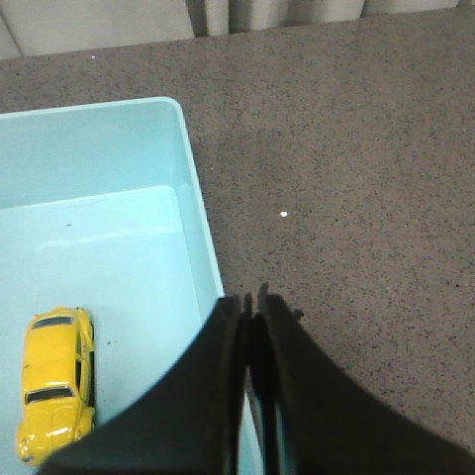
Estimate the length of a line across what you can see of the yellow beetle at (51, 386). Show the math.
True size: about 5.0 cm
Edge pixels: (22, 384), (94, 390)
Size in the image = sqrt((94 - 22)^2 + (390 - 384)^2) = 72 px
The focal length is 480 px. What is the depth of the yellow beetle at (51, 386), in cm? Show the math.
Depth = focal length * true size / size in the image = 480 * 5.0 / 72 = 33.3 cm
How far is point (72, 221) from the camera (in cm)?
42.3
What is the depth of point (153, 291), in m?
0.39
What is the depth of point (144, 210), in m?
0.43
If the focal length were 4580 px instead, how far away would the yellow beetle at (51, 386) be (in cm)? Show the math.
Depth = focal length * true size / size in the image = 4580 * 5.0 / 72 = 318.1 cm
